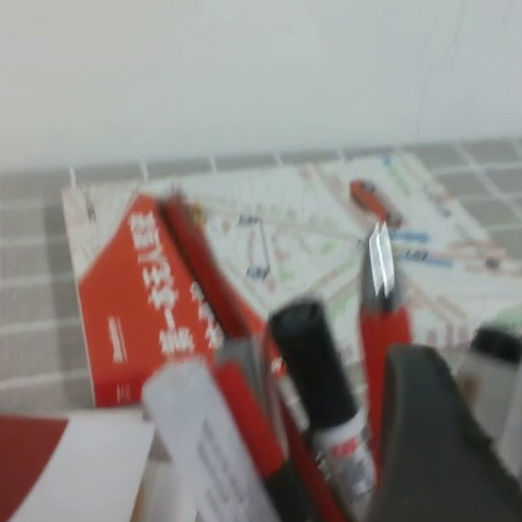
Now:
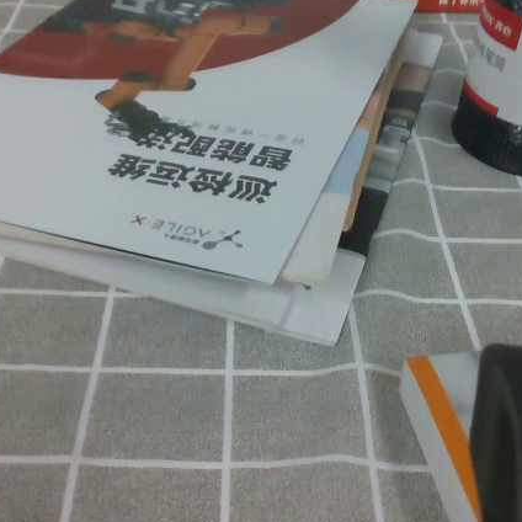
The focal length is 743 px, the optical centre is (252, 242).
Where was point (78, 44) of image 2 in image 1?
out of view
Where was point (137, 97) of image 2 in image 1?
out of view
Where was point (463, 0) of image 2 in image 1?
hidden
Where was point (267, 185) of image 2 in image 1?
out of view
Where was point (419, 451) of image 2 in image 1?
out of view
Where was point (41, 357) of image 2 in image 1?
out of view
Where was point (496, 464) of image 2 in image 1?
on the gripper
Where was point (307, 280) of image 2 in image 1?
out of view
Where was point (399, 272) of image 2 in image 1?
out of view
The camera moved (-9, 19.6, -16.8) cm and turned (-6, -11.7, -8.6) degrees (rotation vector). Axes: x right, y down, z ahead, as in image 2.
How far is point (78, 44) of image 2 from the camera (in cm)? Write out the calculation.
In image 1: out of view, so can't triangulate
Depth ≈ 44.5 cm
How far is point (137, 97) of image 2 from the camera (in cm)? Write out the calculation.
In image 1: out of view, so can't triangulate
Depth ≈ 39.6 cm
